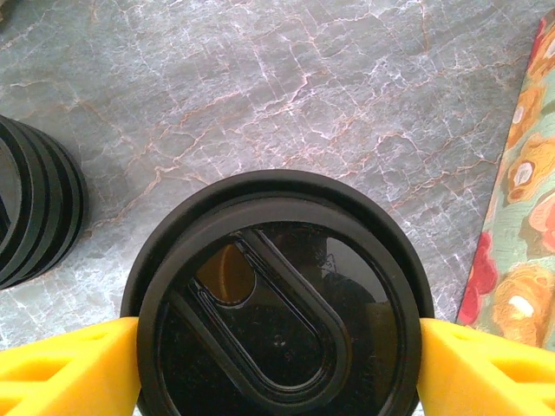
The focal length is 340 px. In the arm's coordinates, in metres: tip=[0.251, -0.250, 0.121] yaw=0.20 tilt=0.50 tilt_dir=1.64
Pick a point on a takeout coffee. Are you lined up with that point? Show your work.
Takeout coffee: at (277, 312)
Spot straight below the gripper: (277, 334)
Error right in the picture ≈ 0.000 m
Error up in the picture ≈ 0.006 m
Picture right, in the arm's axes = (cos(yaw), sin(yaw)) = (cos(0.20), sin(0.20)) = (0.980, 0.199)
Picture up, in the arm's axes = (-sin(yaw), cos(yaw)) = (-0.199, 0.980)
Move = error right * picture right + error up * picture up = 0.000 * (0.980, 0.199) + 0.006 * (-0.199, 0.980) = (-0.001, 0.006) m
Target = tip + move = (0.251, -0.250) + (-0.001, 0.006) = (0.250, -0.244) m
Distance to move = sqrt((-0.001)^2 + 0.006^2) = 0.006 m
Lined up (within 0.02 m)? 0.006 < 0.02, so yes
